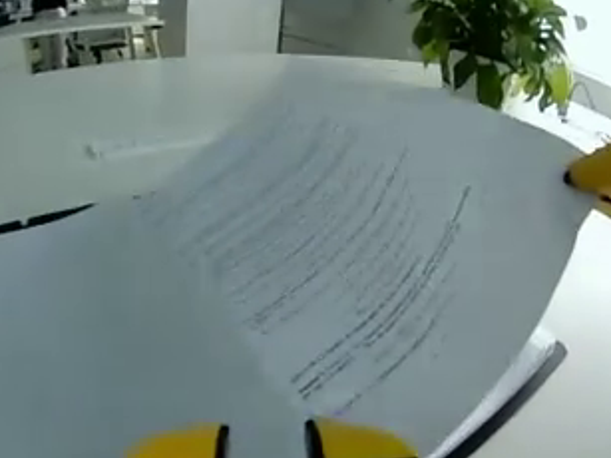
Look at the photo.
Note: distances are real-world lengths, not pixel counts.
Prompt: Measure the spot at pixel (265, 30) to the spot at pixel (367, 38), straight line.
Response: 76.7 centimetres

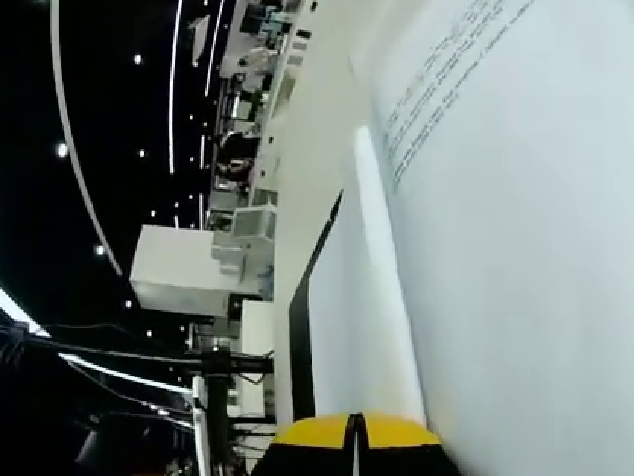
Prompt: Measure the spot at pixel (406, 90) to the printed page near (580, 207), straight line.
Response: 10.2 centimetres

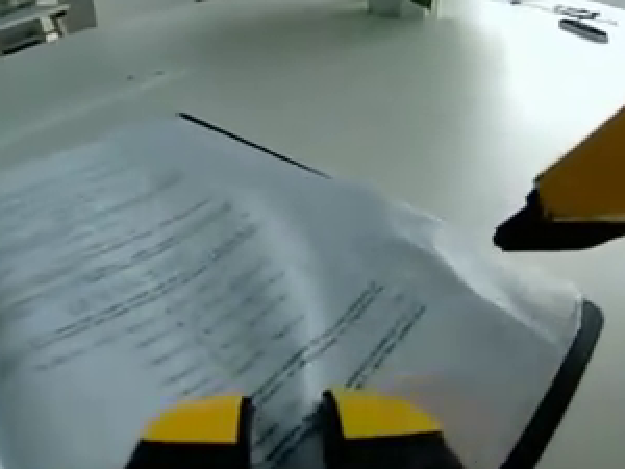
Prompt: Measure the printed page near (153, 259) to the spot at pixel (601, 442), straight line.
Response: 18.4 centimetres

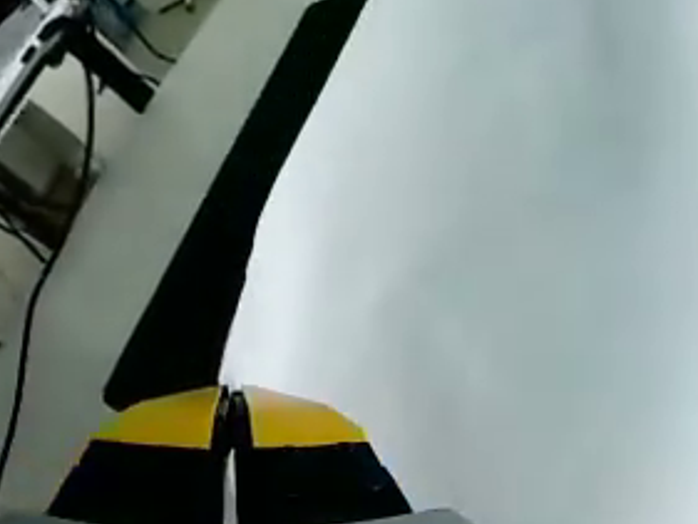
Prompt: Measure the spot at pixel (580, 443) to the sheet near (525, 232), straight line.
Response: 7.6 centimetres

